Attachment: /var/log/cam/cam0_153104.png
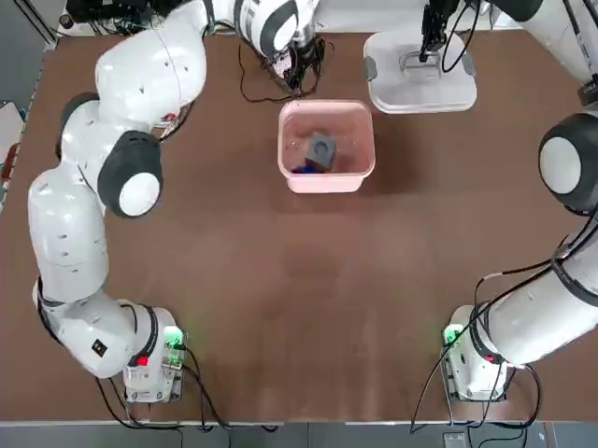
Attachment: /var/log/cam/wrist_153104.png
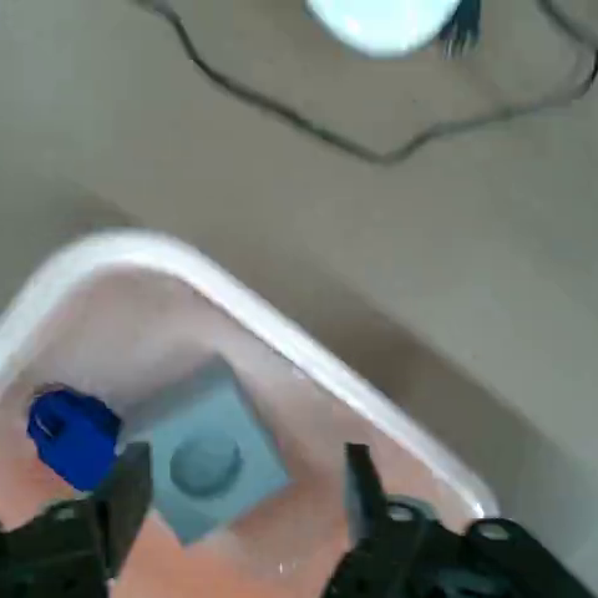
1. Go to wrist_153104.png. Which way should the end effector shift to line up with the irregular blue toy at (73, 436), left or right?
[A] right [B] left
[B]
